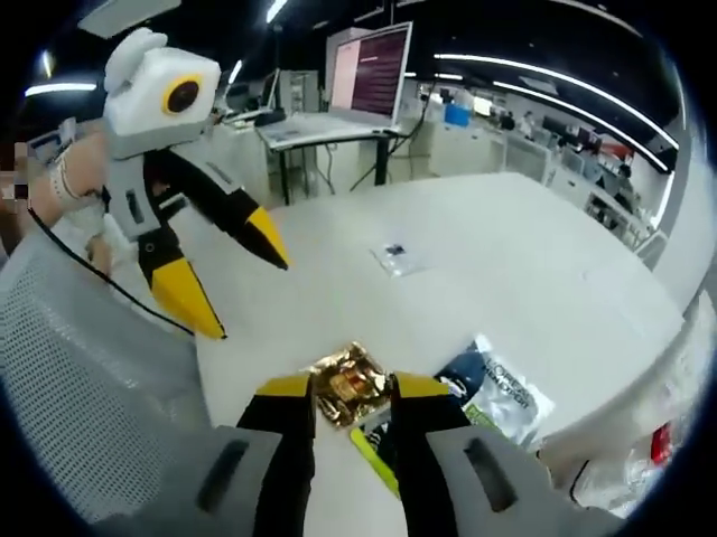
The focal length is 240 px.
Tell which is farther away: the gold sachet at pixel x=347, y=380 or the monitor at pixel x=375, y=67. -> The monitor
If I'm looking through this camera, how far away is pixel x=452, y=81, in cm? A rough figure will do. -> 360 cm
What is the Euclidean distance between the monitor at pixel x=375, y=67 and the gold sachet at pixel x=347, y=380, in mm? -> 576 mm
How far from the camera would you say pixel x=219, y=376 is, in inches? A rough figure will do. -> 7 in
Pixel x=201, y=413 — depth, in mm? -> 145 mm
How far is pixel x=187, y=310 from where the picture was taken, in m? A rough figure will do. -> 0.09 m
